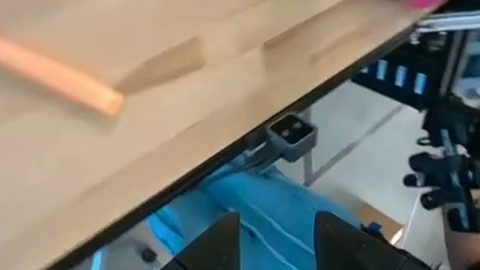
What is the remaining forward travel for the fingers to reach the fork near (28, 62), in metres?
Close to 0.16 m.
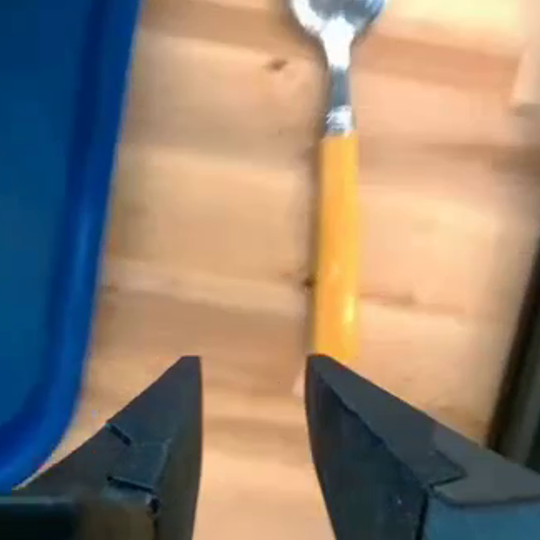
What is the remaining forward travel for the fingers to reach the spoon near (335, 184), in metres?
Close to 0.12 m.
